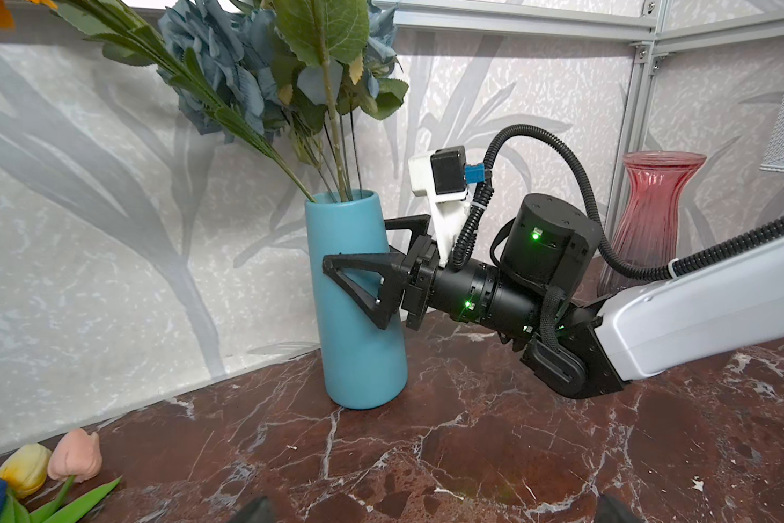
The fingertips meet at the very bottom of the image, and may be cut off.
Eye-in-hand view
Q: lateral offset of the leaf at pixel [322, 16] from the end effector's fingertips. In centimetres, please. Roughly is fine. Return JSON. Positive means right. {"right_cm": -7}
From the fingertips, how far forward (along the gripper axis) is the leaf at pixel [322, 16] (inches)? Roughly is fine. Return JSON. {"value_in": 9}
